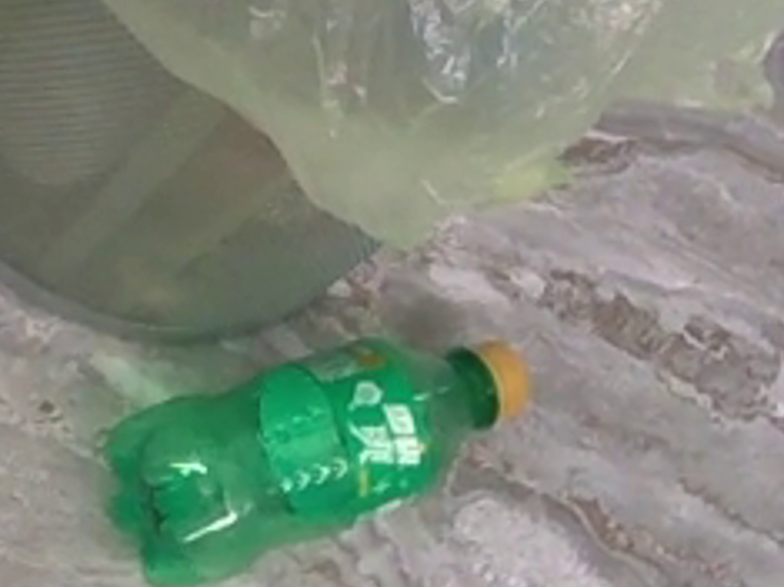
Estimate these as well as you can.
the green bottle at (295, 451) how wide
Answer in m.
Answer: 0.057 meters
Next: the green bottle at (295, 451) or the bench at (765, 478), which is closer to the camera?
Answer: the green bottle
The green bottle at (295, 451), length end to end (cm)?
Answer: 16.4 centimeters
